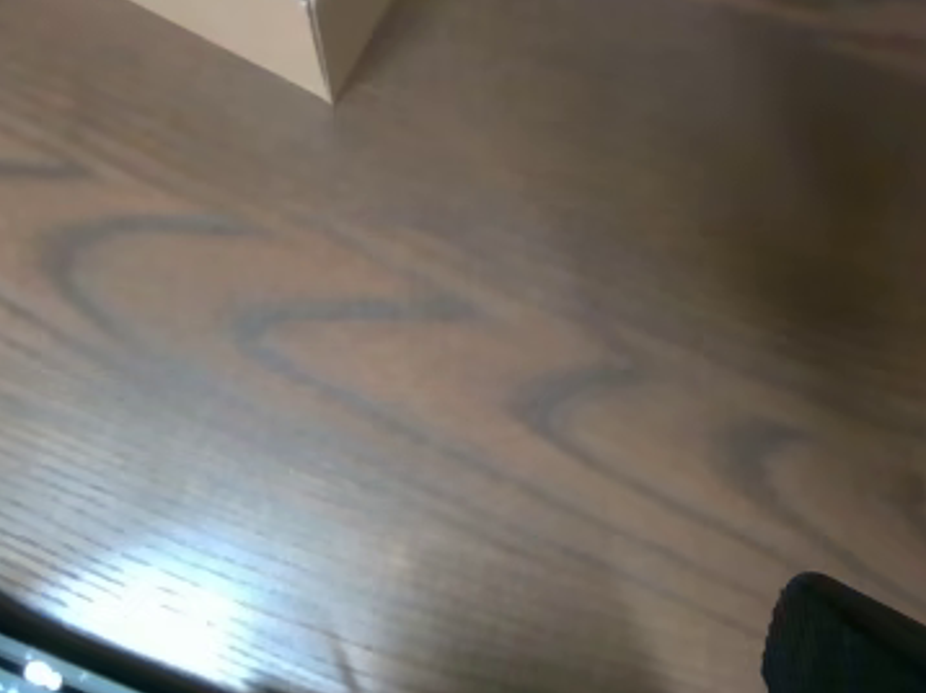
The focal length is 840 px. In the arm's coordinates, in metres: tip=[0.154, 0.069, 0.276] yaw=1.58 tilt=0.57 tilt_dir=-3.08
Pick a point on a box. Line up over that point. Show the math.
Box: at (301, 32)
Where the gripper would land: (389, 503)
Error right in the picture ≈ -0.035 m
Error up in the picture ≈ 0.191 m
Picture right, in the arm's axes = (cos(yaw), sin(yaw)) = (cos(1.58), sin(1.58)) = (-0.009, 1.000)
Picture up, in the arm's axes = (-sin(yaw), cos(yaw)) = (-1.000, -0.009)
Move = error right × picture right + error up × picture up = -0.035 × (-0.009, 1.000) + 0.191 × (-1.000, -0.009) = (-0.191, -0.037) m
New position = tip + move = (0.154, 0.069) + (-0.191, -0.037) = (-0.037, 0.032) m
Length of the move = √((-0.191)² + (-0.037)²) = 0.195 m
Lined up already (within 0.02 m)? 0.195 ≥ 0.02, so no
